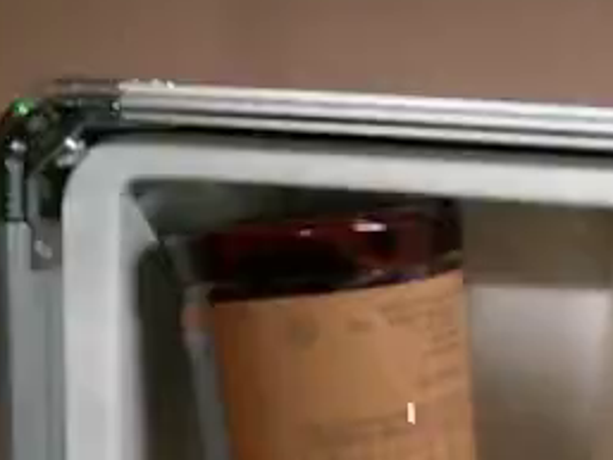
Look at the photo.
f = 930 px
Question: what is distance of the spot at (3,179) to the camera
A) 2.8 inches
B) 9.6 inches
C) 5.1 inches
Answer: C) 5.1 inches

Question: What's the depth to the spot at (192,299)?
A) 5.2 inches
B) 16.4 inches
C) 7.6 inches
D) 11.2 inches
Answer: A) 5.2 inches

Question: Where along the depth axis is the spot at (115,53), counting from the camera?
A) 21.1 inches
B) 2.2 inches
C) 9.9 inches
D) 4.6 inches
Answer: C) 9.9 inches

